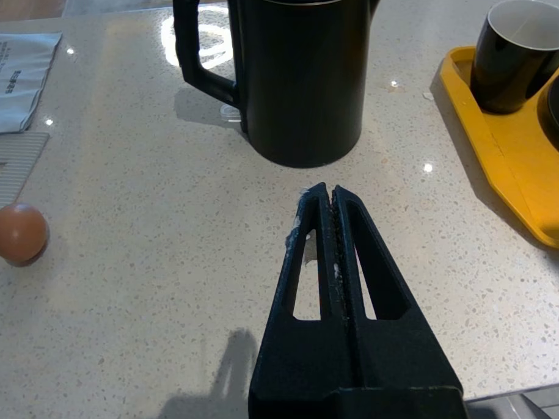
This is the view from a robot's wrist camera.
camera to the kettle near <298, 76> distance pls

That's 0.332 meters.

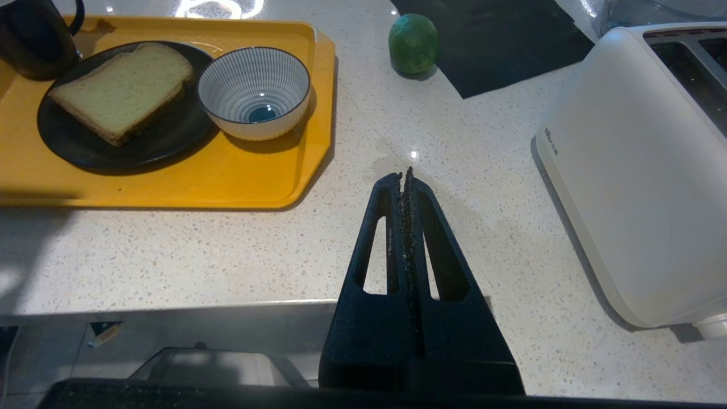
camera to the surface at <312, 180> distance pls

That's 0.394 meters.

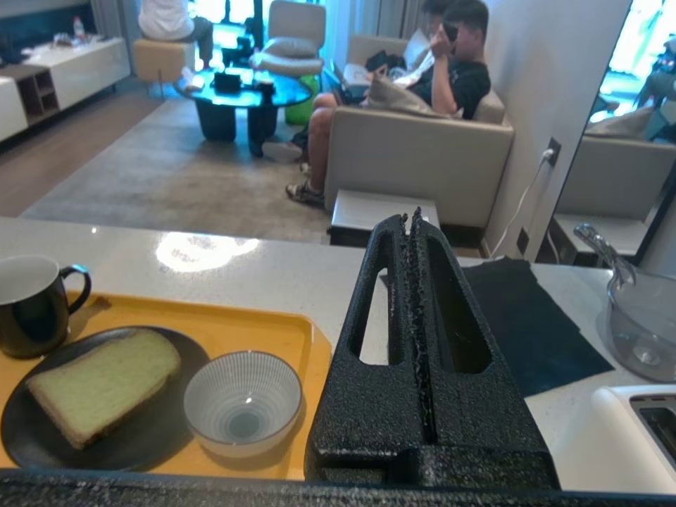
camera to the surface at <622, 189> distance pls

That's 2.210 meters.

